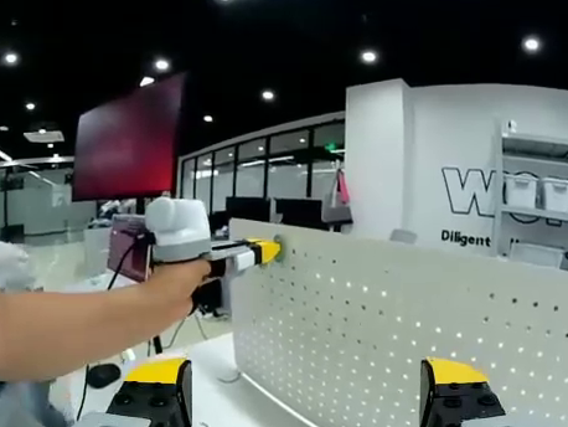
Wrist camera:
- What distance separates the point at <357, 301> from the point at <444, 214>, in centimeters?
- ~246.0 centimeters.
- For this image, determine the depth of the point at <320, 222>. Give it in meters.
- ~3.380 meters.
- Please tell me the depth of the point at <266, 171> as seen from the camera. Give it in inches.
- ~191.7 inches.
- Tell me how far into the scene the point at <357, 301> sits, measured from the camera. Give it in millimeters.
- ~312 millimeters.
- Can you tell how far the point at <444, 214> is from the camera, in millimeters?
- ~2262 millimeters.
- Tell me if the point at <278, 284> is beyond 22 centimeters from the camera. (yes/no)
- Yes.
